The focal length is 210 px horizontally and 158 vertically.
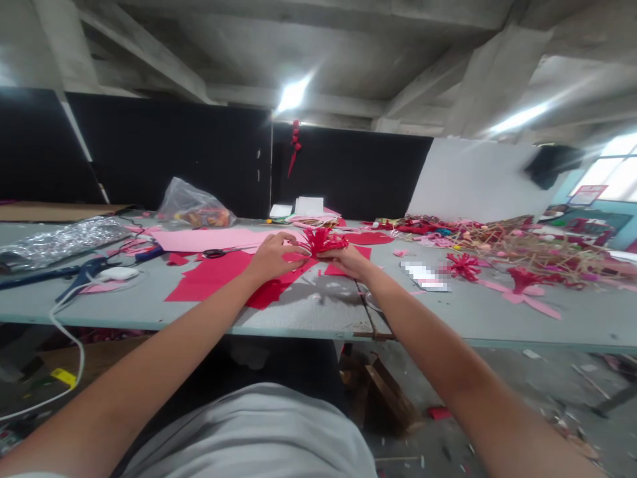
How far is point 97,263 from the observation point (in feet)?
1.534

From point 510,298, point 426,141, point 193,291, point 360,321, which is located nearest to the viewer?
point 360,321

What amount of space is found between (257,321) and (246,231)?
22.77 inches

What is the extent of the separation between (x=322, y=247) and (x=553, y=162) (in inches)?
57.55

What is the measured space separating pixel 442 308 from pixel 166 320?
1.743 ft

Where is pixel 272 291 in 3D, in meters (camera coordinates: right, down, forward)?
(-0.099, 0.150, 0.445)

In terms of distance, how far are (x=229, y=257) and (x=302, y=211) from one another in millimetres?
608

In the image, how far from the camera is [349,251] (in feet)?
1.486

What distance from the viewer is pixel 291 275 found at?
52.8 cm

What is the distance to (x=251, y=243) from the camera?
2.353 feet

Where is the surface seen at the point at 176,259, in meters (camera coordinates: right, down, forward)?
(-0.366, 0.073, 0.525)

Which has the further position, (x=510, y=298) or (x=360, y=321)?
(x=510, y=298)

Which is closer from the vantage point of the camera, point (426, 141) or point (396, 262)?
point (396, 262)

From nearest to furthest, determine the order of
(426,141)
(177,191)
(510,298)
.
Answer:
(510,298) < (177,191) < (426,141)

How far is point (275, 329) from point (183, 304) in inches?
7.40

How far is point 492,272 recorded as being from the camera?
26.19 inches

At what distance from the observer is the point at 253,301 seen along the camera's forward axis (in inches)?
15.97

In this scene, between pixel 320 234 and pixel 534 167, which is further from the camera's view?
pixel 534 167

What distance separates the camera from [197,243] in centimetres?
63.5

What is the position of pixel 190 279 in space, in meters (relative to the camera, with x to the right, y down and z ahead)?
(-0.295, 0.124, 0.471)

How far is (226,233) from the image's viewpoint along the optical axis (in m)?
0.781

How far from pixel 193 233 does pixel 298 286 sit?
1.607 ft

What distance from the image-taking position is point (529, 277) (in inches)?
21.17
